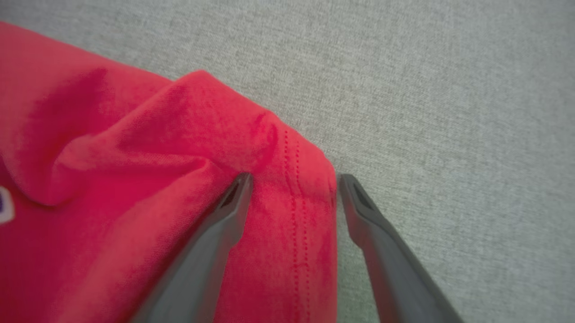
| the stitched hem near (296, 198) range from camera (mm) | 96 |
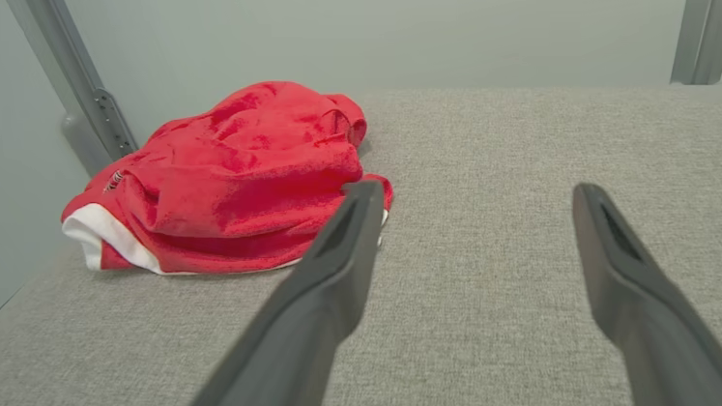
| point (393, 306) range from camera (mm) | 228 |
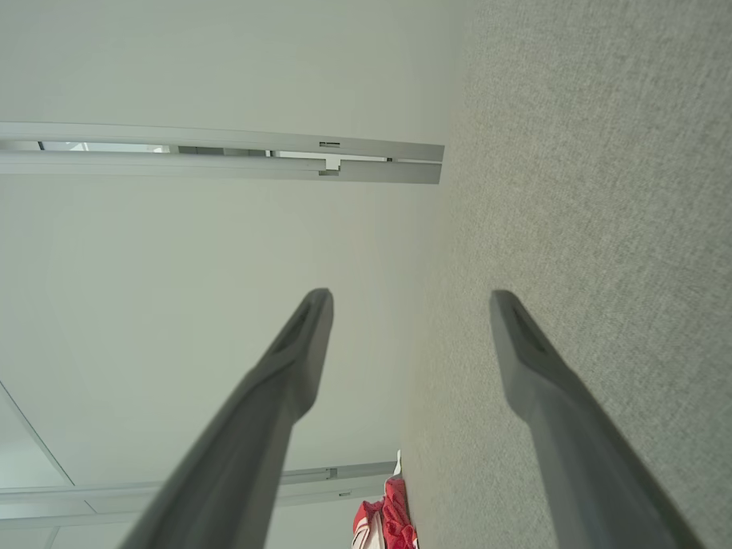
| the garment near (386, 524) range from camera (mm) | 572 |
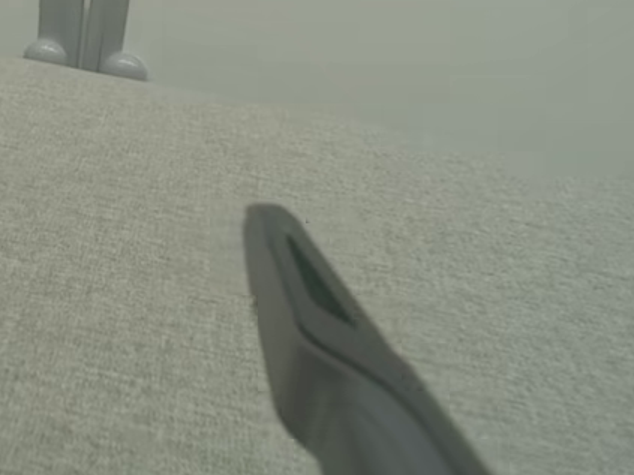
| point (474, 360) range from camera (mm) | 224 |
